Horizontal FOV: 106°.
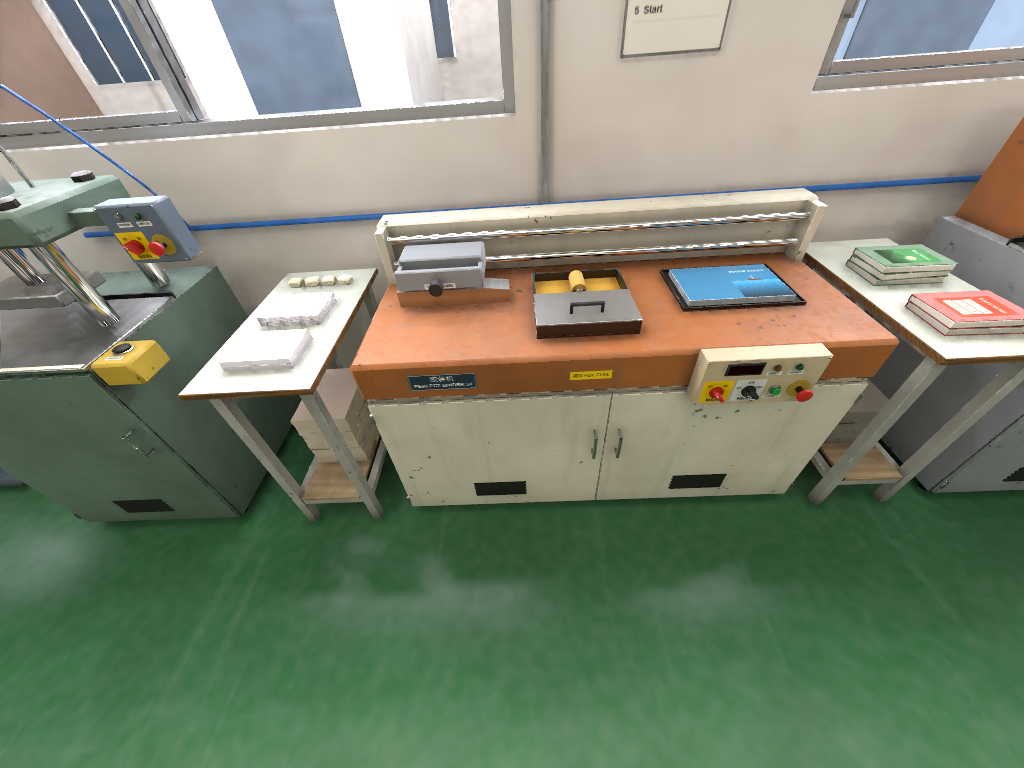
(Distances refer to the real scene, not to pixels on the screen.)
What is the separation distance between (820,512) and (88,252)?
127.49 inches

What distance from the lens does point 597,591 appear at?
1362mm

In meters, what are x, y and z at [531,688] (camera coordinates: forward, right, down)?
(1.174, 0.059, 0.925)

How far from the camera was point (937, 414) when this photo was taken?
1.471 meters

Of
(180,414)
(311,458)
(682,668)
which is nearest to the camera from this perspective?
(682,668)

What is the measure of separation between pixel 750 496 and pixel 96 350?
2.309 m

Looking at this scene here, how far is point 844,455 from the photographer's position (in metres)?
1.379

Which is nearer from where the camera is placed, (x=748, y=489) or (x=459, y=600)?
(x=459, y=600)

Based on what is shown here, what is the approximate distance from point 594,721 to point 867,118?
2.167m

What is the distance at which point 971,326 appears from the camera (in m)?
1.047

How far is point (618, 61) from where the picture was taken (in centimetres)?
124.8

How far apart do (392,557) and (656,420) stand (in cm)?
110.9

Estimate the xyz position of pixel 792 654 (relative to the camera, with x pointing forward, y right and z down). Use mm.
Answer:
(1197, 869, 838)

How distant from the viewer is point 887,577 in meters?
1.340

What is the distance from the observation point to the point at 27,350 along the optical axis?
114.5 cm

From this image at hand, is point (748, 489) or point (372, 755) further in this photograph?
point (748, 489)

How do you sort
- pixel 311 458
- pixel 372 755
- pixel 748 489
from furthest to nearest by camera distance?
pixel 311 458
pixel 748 489
pixel 372 755

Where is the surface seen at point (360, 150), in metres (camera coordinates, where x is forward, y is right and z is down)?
(1.416, -0.555, -0.855)

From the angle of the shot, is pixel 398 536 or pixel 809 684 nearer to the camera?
pixel 809 684

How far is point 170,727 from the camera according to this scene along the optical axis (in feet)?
3.797

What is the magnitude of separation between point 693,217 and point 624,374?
2.196 feet

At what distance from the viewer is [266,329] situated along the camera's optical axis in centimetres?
130.0

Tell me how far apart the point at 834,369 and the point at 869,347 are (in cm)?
9.3
